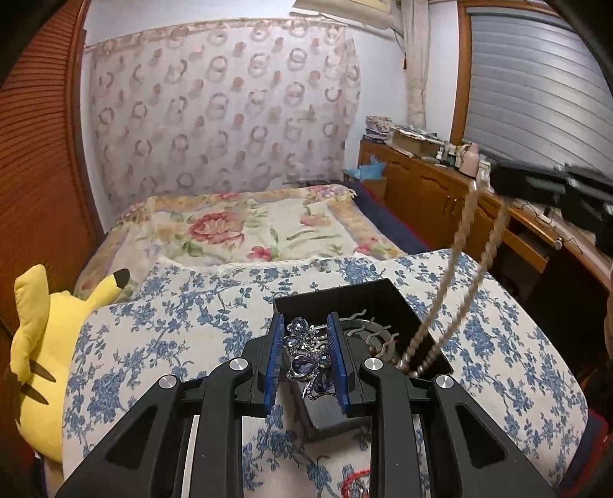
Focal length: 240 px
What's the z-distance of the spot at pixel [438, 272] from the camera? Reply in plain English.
The spot at pixel [438, 272] sits about 0.36 m away.
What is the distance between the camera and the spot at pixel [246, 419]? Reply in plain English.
About 0.17 m from the camera.
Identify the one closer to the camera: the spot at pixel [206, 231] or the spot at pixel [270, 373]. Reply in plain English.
The spot at pixel [270, 373] is nearer the lens.
